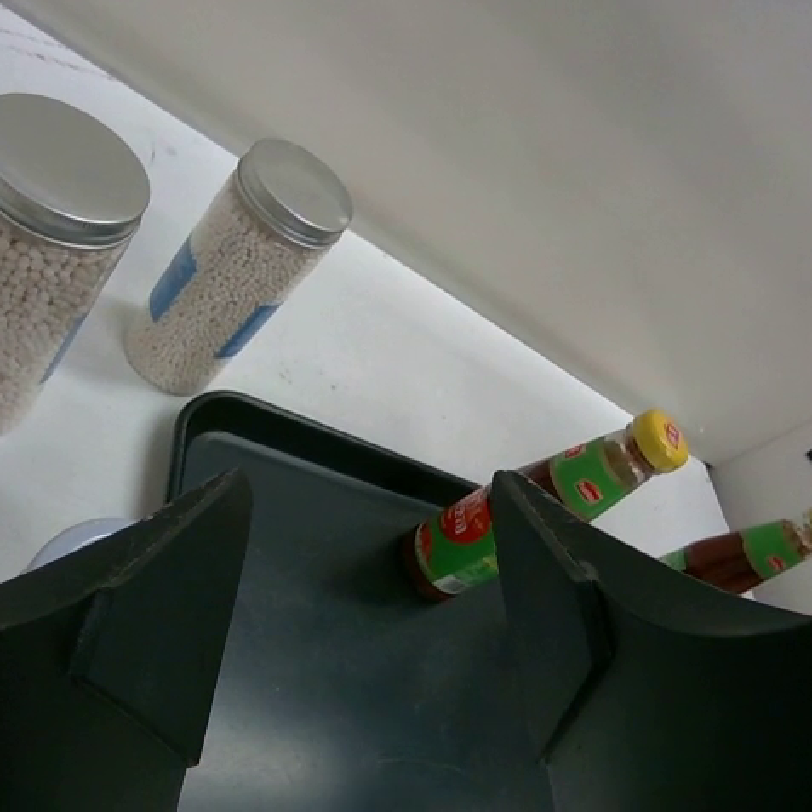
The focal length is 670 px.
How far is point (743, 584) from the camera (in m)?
0.511
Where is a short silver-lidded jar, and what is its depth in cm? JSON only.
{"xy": [48, 191], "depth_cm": 21.3}
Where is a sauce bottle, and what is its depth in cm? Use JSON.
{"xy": [736, 560], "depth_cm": 50.8}
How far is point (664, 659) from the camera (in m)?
0.054
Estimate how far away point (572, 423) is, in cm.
72.0
